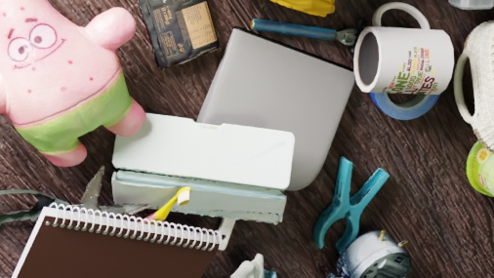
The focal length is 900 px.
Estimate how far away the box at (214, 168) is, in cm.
100.6
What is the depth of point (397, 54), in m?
0.985
